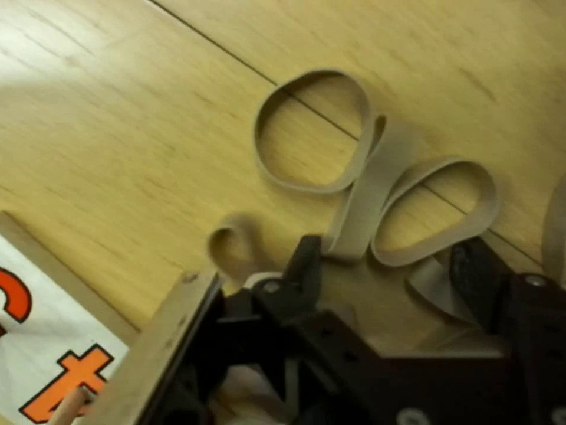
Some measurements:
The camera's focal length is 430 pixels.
How far does the pale wooden board at (42,328) lie from the point of view of this shot? No need to be exact. Tell me briefly. About 16 cm.
Does point (493,374) lie farther from the camera than point (348,152)? no
From this vantage point, how far off is point (295,175)? No need to be exact. Tell me briefly. Point (295,175) sits about 16 cm away.
